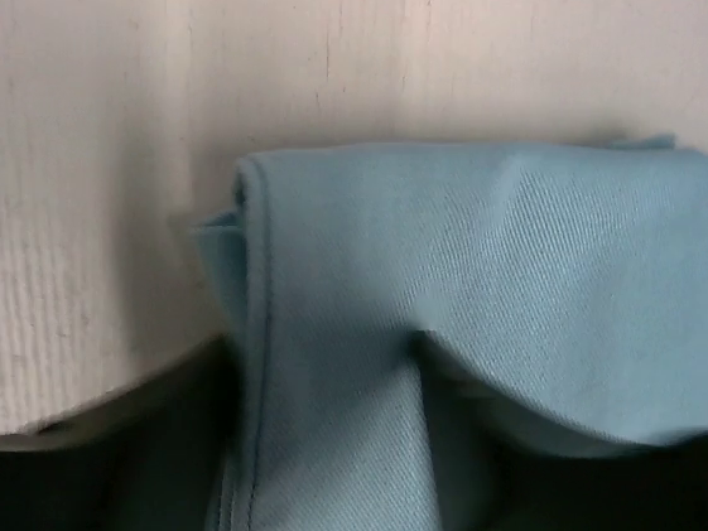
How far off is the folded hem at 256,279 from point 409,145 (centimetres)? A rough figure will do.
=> Roughly 6 cm.
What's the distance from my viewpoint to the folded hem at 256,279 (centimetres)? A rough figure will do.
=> Roughly 12 cm.
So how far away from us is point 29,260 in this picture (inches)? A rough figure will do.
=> Roughly 5 in.
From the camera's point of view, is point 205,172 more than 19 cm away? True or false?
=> False.
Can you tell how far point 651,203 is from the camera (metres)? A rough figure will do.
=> Roughly 0.17 m.
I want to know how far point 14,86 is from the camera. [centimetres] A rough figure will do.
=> Roughly 13 cm.
